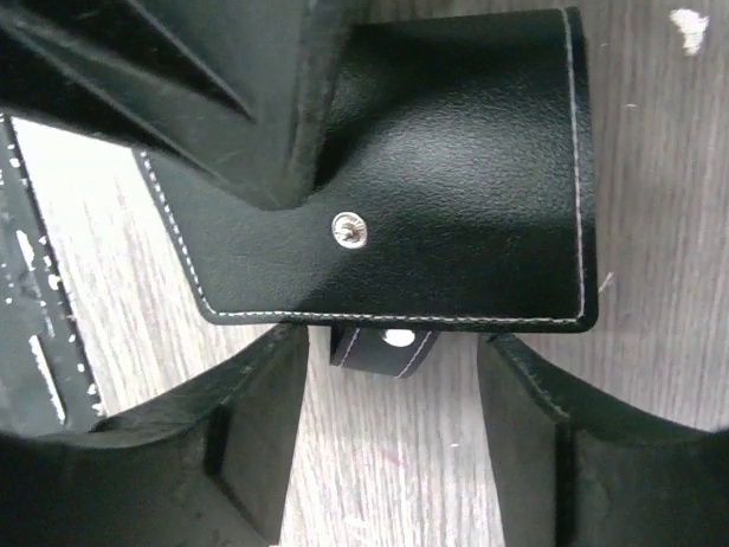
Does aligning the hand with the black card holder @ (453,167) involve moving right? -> Yes.
